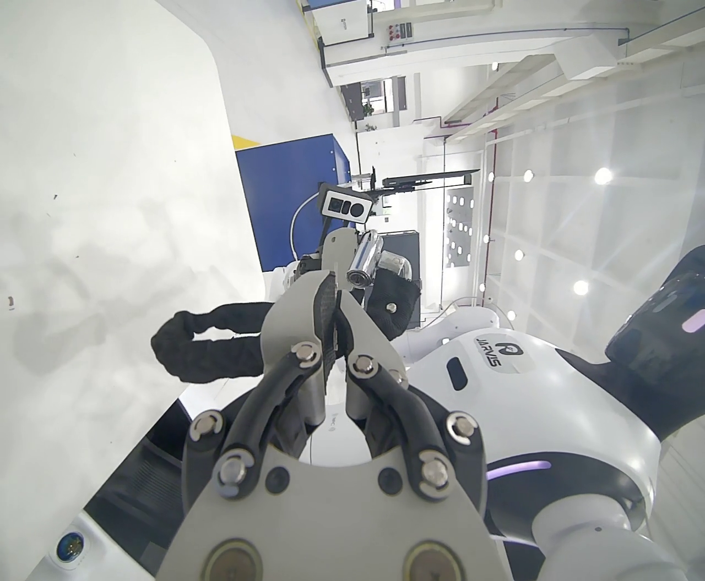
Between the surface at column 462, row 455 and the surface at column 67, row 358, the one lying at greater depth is the surface at column 67, row 358.
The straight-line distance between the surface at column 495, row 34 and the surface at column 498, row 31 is 7.0 cm.
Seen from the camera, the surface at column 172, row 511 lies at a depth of 62.4 cm.
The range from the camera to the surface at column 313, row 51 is 427.1 cm.
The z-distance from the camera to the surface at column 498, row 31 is 382.5 cm.
